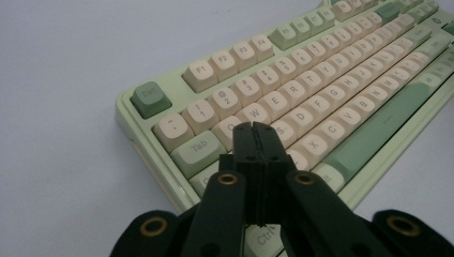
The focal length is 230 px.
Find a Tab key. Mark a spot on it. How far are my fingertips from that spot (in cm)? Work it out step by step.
Where the fingertips would meet: pixel (247, 144), depth ≈ 11.4 cm
Tab key: pixel (197, 148), depth ≈ 12.9 cm
Ahead = object depth − fingertip depth = 12.9 − 11.4 = 1.5 cm
Right of the fingertips ≈ -2.6 cm
Down from the fingertips ≈ 0.3 cm
Straight-line distance = √(ahead² + right² + down²) = √(1.5² + (-2.6)² + 0.3²) = 3.0 cm
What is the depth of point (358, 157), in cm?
13.9
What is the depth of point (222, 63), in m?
0.162
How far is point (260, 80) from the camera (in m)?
0.161
